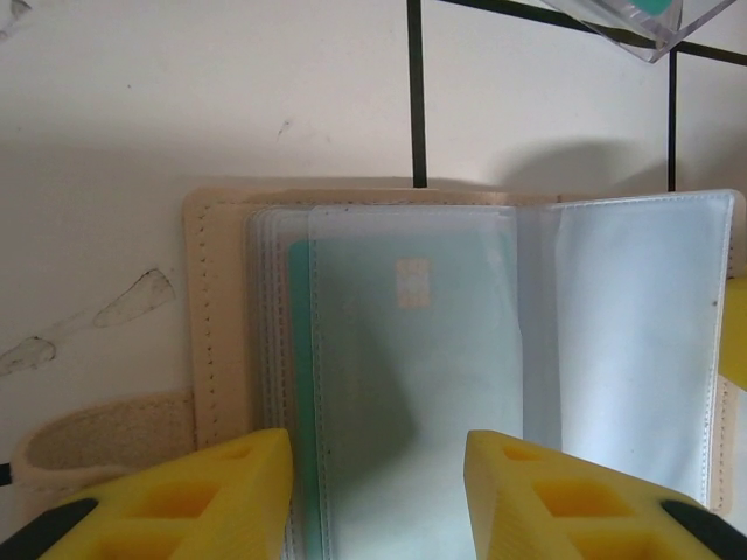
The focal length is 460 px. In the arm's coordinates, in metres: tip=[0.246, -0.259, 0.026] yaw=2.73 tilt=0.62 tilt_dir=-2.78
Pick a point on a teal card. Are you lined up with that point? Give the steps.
Teal card: at (409, 303)
Where the gripper would land if lowered vertically: (361, 437)
Error right in the image ≈ 0.011 m
Error up in the image ≈ 0.029 m
Image right, in the arm's axes = (cos(yaw), sin(yaw)) = (cos(2.73), sin(2.73)) = (-0.916, 0.400)
Image up, in the arm's axes = (-sin(yaw), cos(yaw)) = (-0.400, -0.916)
Move = error right × image right + error up × image up = 0.011 × (-0.916, 0.400) + 0.029 × (-0.400, -0.916) = (-0.022, -0.022) m
New position = tip + move = (0.246, -0.259) + (-0.022, -0.022) = (0.224, -0.281) m
Distance to move = √((-0.022)² + (-0.022)²) = 0.031 m
Lined up (within 0.02 m)? 0.031 ≥ 0.02, so no
